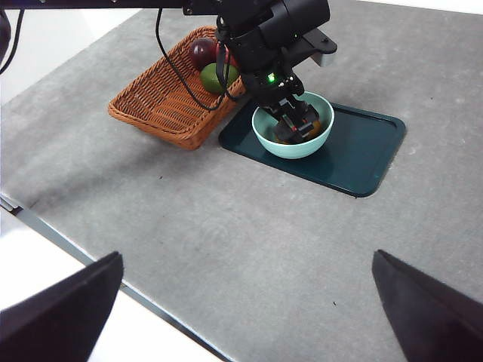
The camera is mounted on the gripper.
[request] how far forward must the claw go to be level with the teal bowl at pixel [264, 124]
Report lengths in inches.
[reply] That'd be 16.2 inches.
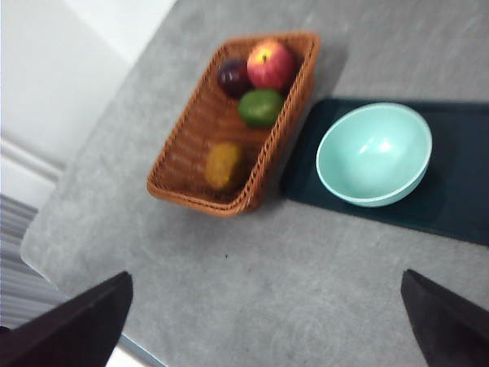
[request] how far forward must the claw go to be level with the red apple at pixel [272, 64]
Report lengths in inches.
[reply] That'd be 16.7 inches.
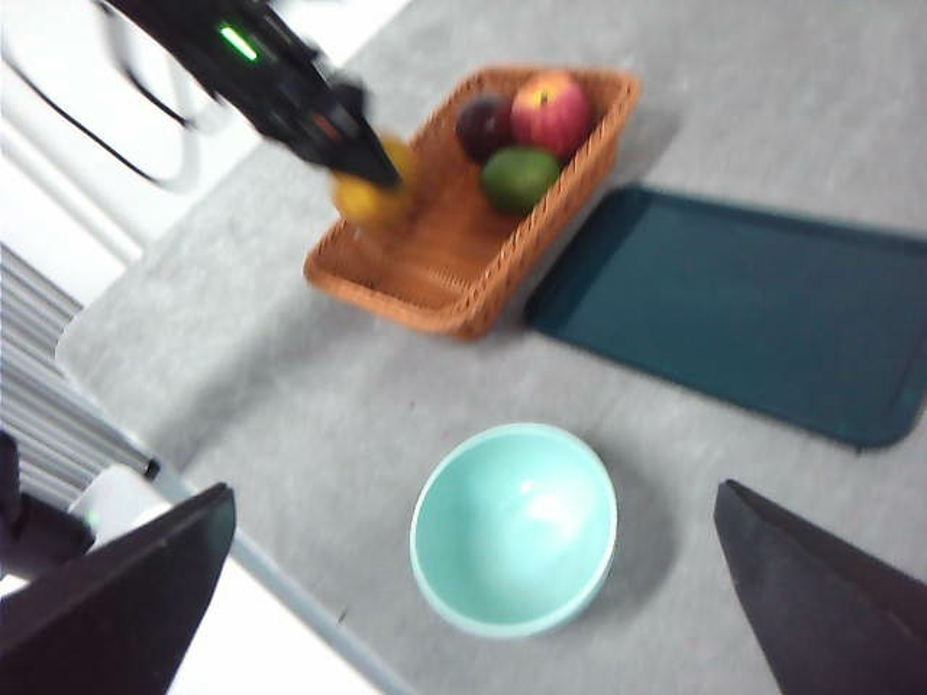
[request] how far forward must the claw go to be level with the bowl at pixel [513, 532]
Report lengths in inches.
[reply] That'd be 9.3 inches.
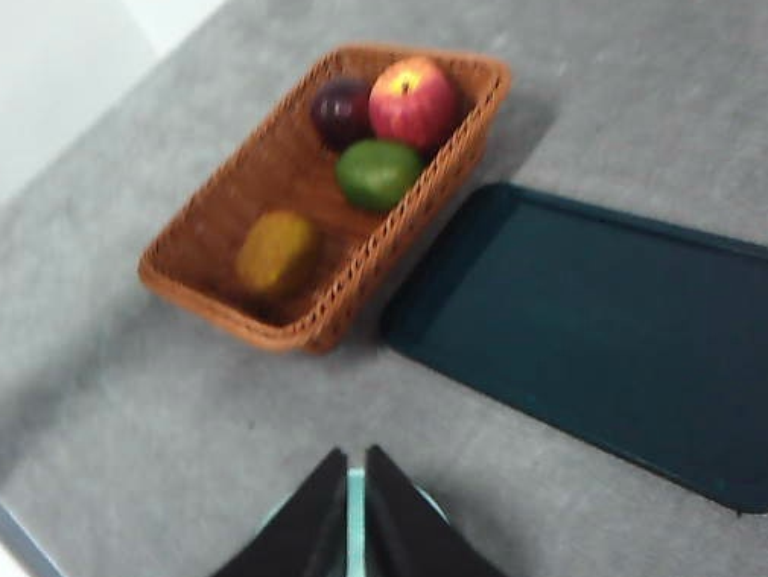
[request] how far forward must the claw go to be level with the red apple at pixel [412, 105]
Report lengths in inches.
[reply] That'd be 16.8 inches.
